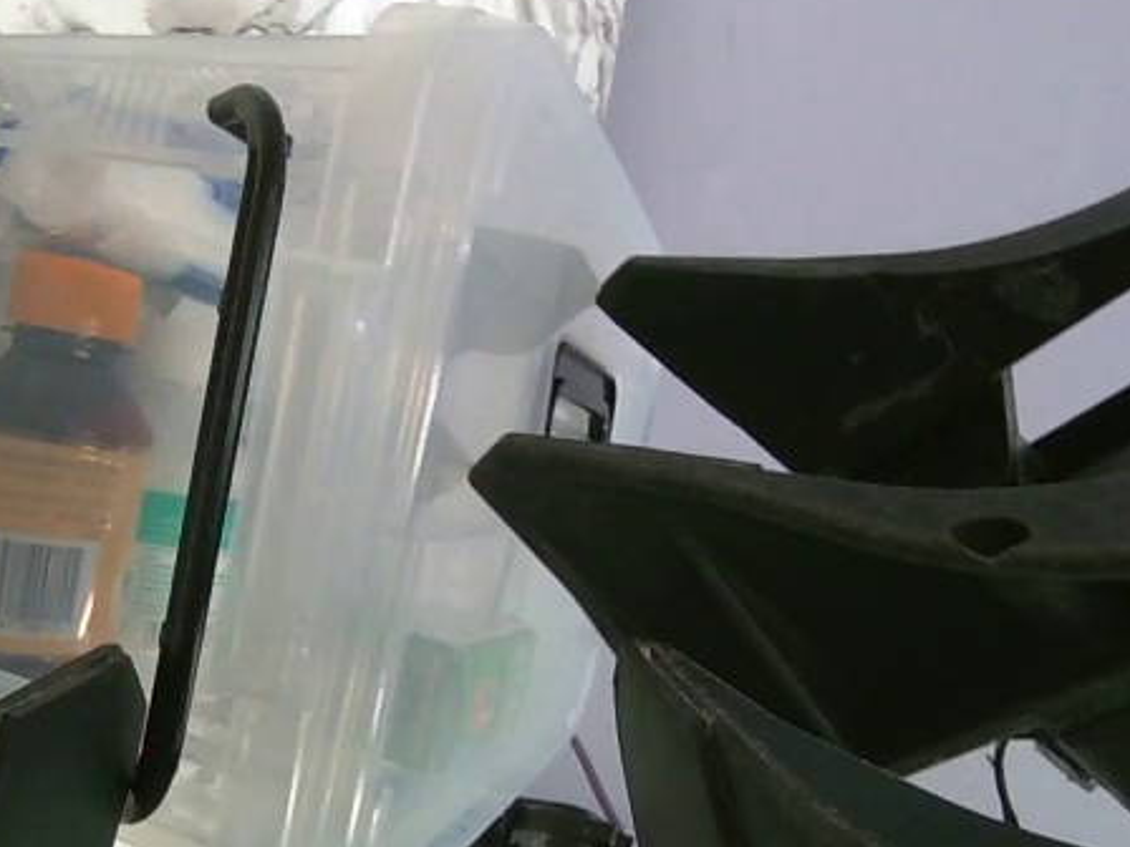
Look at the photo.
To fit around the lid seen at <79, 298>, the fingers should spread 16 mm.
Comparing how far the lid seen at <79, 298> and the handle seen at <248, 112> are from the camera, the farther is the lid.
The actual length of the lid seen at <79, 298> is close to 28 mm.
The handle seen at <248, 112> lies at a distance from the lid seen at <79, 298> of about 94 mm.
